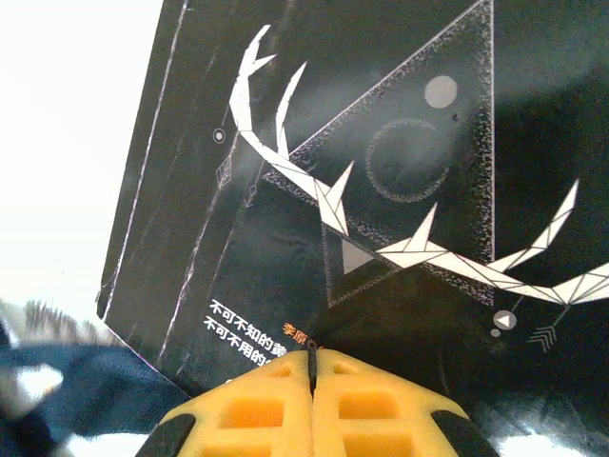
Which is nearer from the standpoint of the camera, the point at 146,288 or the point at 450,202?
the point at 450,202

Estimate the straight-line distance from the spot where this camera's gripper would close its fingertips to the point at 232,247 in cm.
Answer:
4.2

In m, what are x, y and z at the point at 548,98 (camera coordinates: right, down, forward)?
(0.047, -0.025, 0.072)

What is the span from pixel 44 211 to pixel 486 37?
16.2 cm

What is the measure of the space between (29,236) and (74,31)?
86mm

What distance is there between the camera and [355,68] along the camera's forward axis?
3.39 inches

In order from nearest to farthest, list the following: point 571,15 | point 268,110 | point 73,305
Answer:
point 571,15 < point 268,110 < point 73,305

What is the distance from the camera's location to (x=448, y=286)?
0.284ft

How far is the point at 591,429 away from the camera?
3.15 inches

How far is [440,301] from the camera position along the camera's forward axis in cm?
8.8

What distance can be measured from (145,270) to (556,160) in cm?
12.2

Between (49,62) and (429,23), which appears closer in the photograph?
(429,23)

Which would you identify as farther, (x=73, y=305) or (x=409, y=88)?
(x=73, y=305)

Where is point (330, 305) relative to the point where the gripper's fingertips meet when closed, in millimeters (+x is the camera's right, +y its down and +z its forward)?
(5, -15, 7)

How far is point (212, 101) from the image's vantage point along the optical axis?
0.340ft

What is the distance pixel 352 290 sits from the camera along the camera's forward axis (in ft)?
0.317

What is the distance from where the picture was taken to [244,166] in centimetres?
10.3

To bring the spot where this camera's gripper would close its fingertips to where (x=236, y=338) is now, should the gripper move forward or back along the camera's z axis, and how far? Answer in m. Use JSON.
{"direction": "forward", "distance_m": 0.023}

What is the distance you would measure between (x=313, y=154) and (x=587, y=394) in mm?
81

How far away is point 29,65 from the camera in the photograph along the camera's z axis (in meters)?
0.132

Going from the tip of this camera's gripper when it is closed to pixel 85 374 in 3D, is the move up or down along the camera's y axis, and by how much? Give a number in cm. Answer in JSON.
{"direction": "down", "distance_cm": 2.4}

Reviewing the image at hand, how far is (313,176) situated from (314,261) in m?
0.022

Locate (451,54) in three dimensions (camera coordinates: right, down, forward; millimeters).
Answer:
(30, -36, 77)

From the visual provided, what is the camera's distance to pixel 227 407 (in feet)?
0.218

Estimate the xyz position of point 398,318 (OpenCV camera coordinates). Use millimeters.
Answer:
(23, 23, 93)

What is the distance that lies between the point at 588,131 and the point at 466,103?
2.3cm

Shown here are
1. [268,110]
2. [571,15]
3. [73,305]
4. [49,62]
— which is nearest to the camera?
[571,15]
